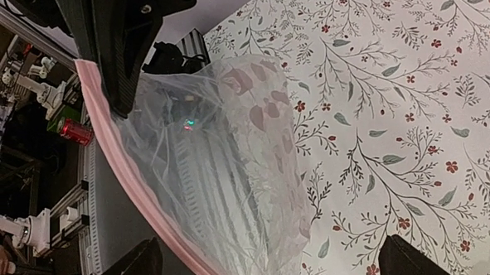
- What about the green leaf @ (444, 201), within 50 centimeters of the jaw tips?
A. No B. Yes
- B
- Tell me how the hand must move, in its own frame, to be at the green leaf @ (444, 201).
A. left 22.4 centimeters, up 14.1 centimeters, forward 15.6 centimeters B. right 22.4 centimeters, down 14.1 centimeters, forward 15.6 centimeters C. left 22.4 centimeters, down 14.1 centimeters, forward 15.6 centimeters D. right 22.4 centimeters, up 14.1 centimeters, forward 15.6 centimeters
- B
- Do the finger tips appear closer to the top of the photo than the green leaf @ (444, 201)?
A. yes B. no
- B
